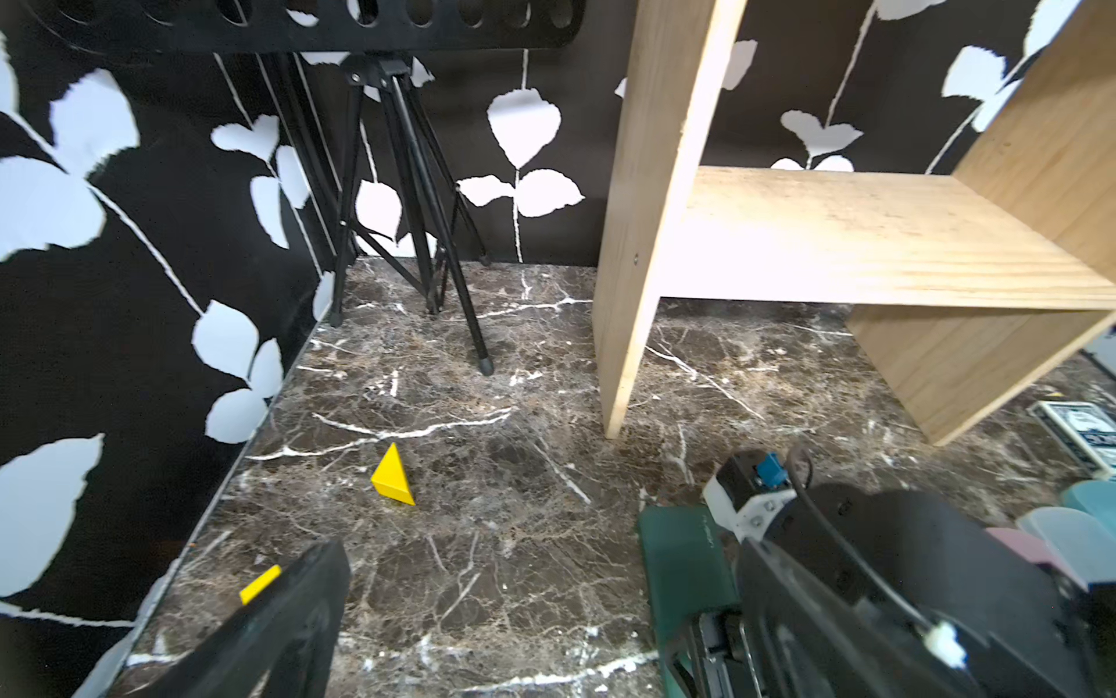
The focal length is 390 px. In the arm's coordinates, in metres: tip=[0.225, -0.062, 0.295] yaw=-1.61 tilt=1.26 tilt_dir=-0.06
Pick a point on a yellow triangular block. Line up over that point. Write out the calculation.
Yellow triangular block: pixel (392, 478)
Where the gripper would land: below the picture
Offset right in the picture ≈ -0.132 m
Offset up in the picture ≈ 0.148 m
Picture right, in the arm's axes = (cos(yaw), sin(yaw)) = (cos(-1.61), sin(-1.61)) = (-0.039, -0.999)
Picture up, in the arm's axes = (-sin(yaw), cos(yaw)) = (0.999, -0.039)
Move = offset right × picture right + offset up × picture up = -0.132 × (-0.039, -0.999) + 0.148 × (0.999, -0.039) = (0.153, 0.126) m
Target = tip + move = (0.225, -0.062) + (0.153, 0.126) = (0.378, 0.064) m
Length of the move = √(0.153² + 0.126²) = 0.198 m
Lined up before moving (within 0.02 m)? 0.198 ≥ 0.02, so no
